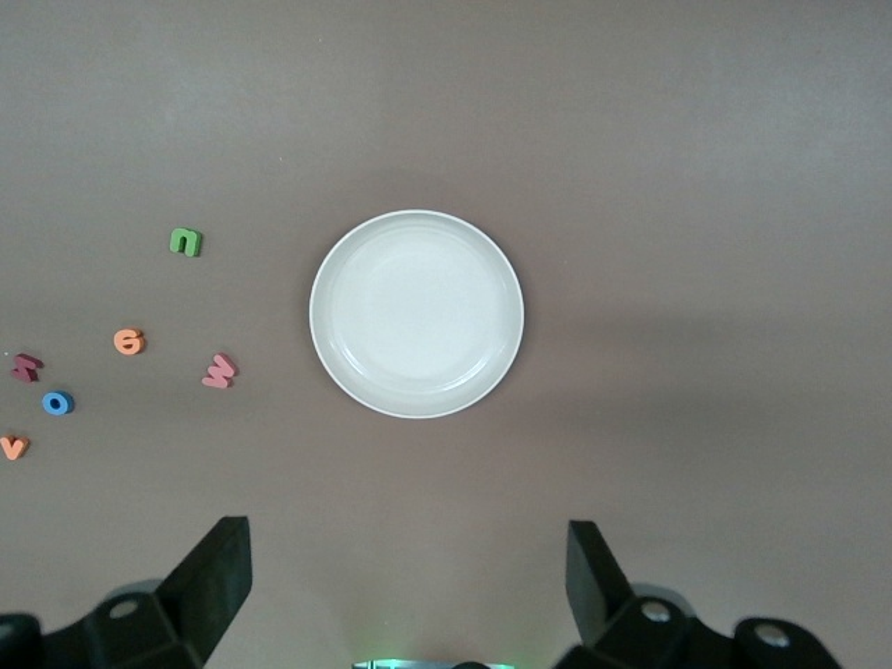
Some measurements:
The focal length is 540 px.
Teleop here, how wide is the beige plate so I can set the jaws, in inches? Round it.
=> 8 inches
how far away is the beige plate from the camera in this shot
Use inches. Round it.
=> 20 inches
